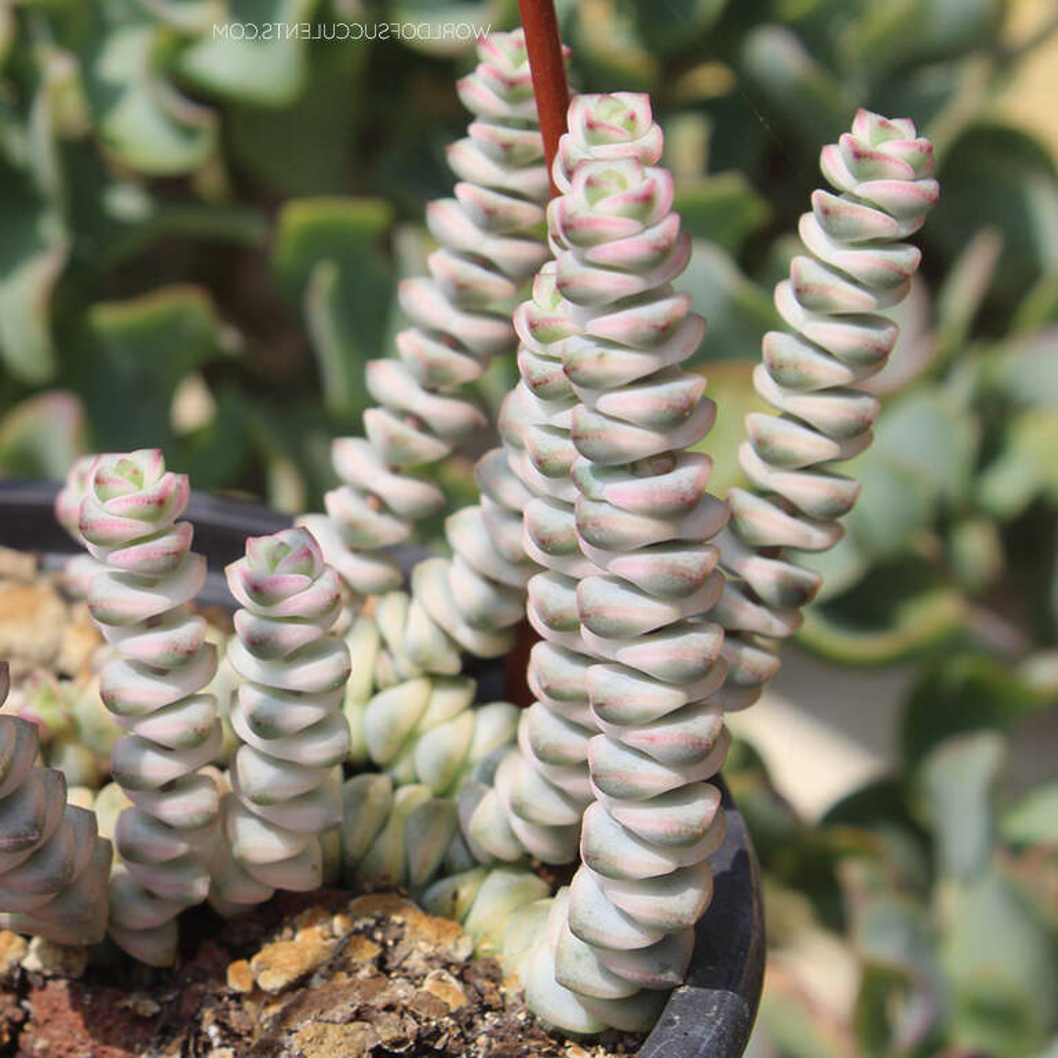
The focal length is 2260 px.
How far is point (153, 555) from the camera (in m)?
0.252
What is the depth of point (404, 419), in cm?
30.4
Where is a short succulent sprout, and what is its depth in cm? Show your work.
Location: (154, 695)
Opposite edges: (137, 453), (171, 960)
Size in the image = √((171 - 137)² + (960 - 453)²) = 508 px
True size ≈ 6.0 cm
Depth = focal length × true size / size in the image = 2260 × 6.0 / 508 = 26.7 cm
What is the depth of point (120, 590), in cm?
25.7
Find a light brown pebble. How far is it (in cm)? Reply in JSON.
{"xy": [21, 624], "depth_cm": 34.1}
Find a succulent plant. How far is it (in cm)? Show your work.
Location: (631, 591)
Opposite edges: (595, 105), (638, 1029)
Size in the image = √((638 - 595)² + (1029 - 105)²) = 925 px
True size ≈ 10.1 cm
Depth = focal length × true size / size in the image = 2260 × 10.1 / 925 = 24.7 cm
